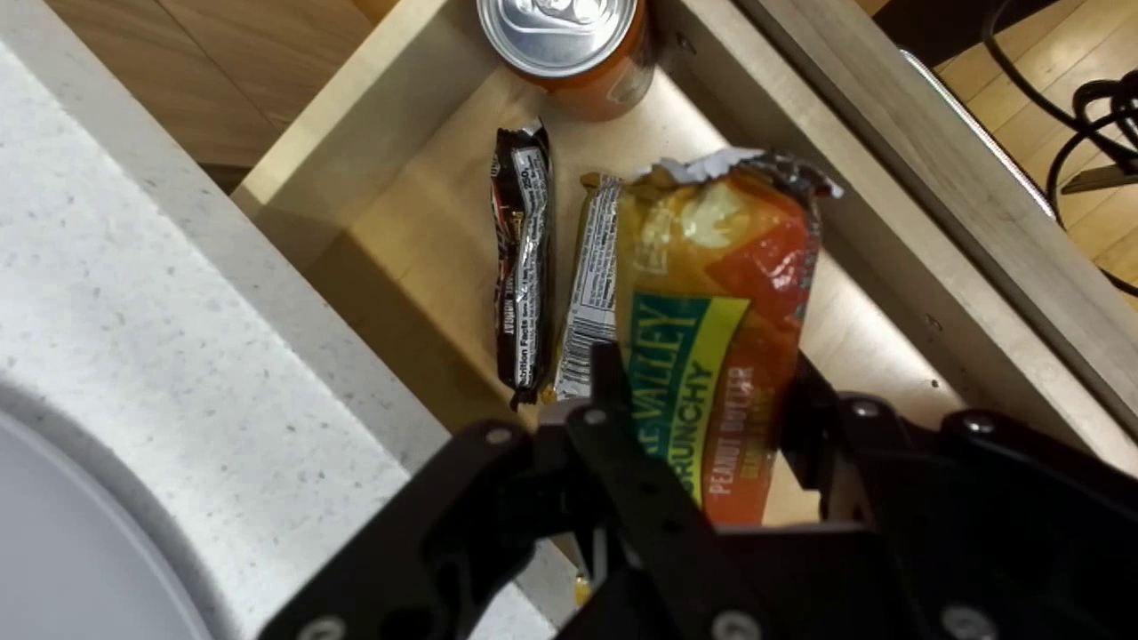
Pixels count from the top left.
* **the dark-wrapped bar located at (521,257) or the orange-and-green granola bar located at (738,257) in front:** the orange-and-green granola bar
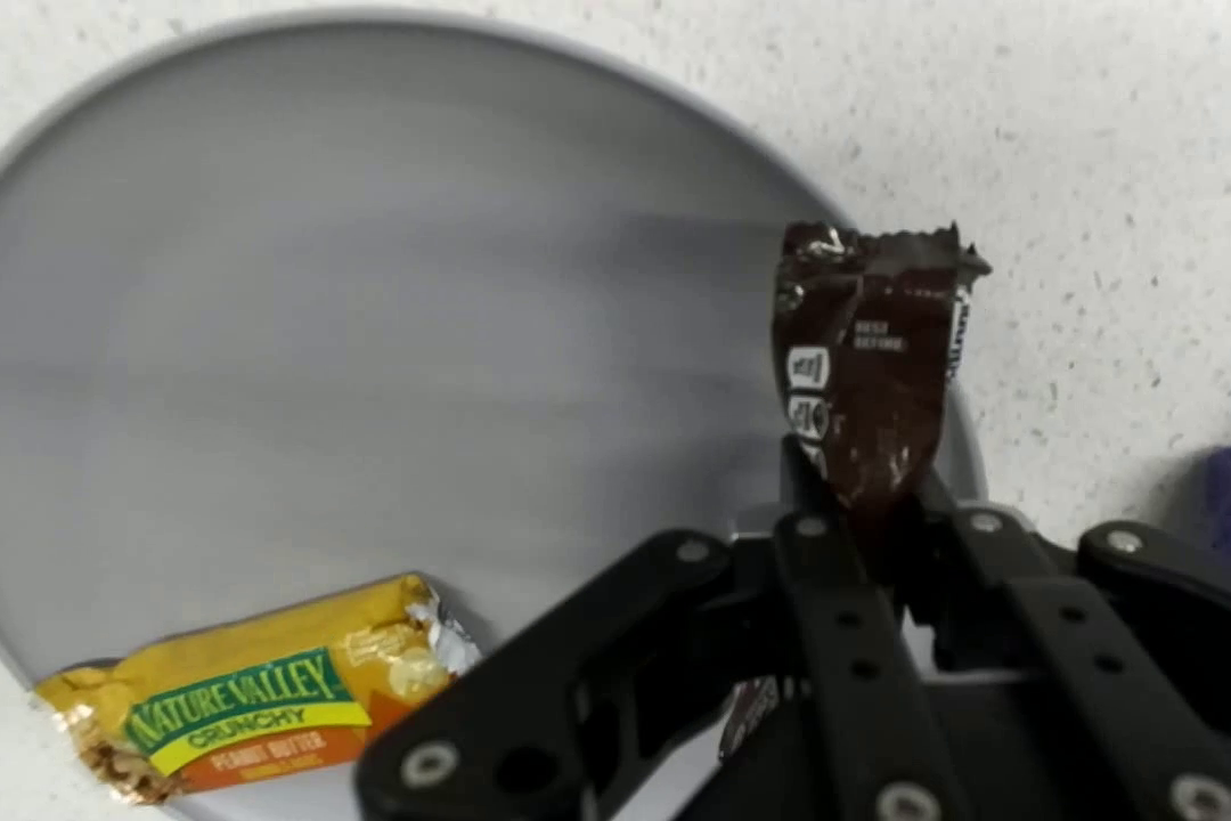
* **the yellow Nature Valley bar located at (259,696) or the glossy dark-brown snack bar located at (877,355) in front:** the glossy dark-brown snack bar
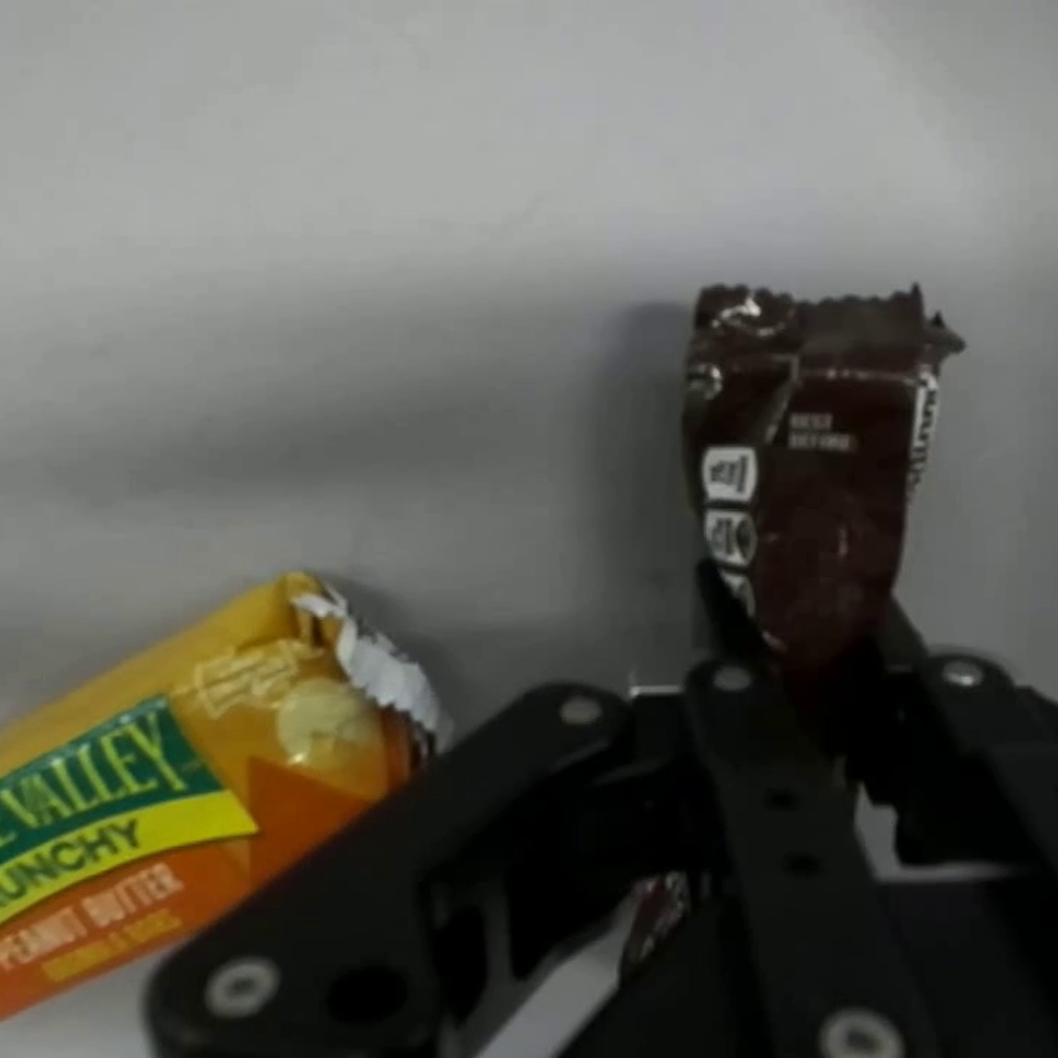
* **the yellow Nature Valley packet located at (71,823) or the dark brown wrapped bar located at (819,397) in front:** the dark brown wrapped bar
